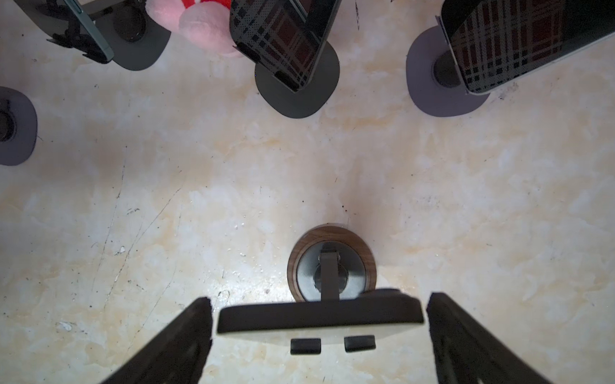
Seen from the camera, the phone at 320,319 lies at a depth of 7.5 centimetres.
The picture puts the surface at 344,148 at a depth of 24.2 centimetres.
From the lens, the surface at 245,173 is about 26.0 centimetres away.
